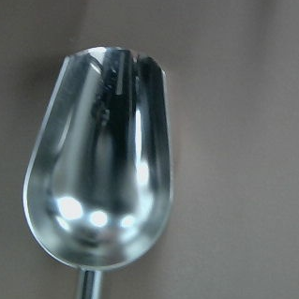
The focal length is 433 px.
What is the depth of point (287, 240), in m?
0.318
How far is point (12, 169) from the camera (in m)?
0.320
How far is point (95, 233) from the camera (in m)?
0.285
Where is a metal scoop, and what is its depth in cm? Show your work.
Location: (102, 157)
Edge pixels: (23, 186), (172, 186)
Size in pixels = 172 - 23 = 149 px
Real size ~ 9.7 cm
Depth = focal length * real size / size in pixels = 433 * 9.7 / 149 = 28.2 cm
